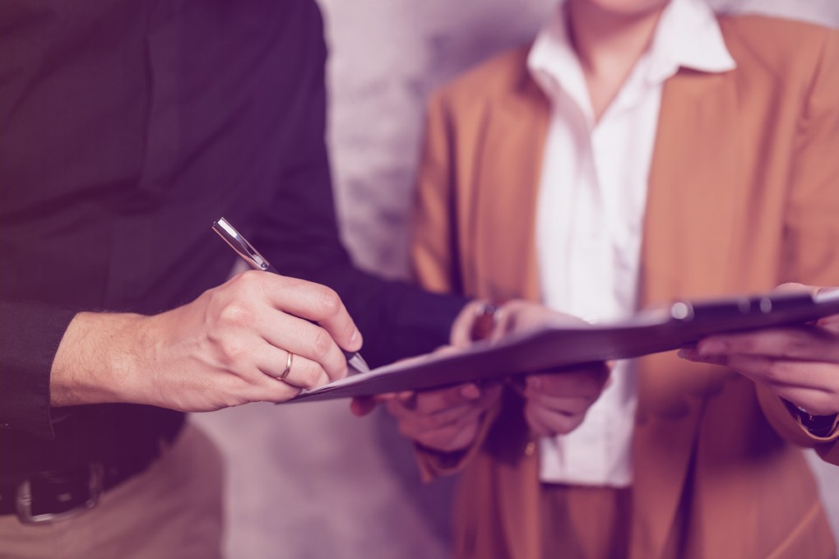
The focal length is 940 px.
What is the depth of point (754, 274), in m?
0.664
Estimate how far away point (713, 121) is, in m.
0.676
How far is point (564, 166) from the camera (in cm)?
73.9
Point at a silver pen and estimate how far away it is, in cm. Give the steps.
Pixel: (266, 265)
Edges: (215, 220), (368, 371)
Apparent size = sqrt((368 - 215)^2 + (371 - 220)^2) = 215 px
True size ≈ 12.7 cm
Depth = focal length * true size / apparent size = 940 * 12.7 / 215 = 55.5 cm
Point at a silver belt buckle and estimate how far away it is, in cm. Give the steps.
Pixel: (48, 517)
Edges: (16, 511), (102, 484)
Apparent size = sqrt((102 - 16)^2 + (511 - 484)^2) = 90 px
True size ≈ 6.6 cm
Depth = focal length * true size / apparent size = 940 * 6.6 / 90 = 68.9 cm
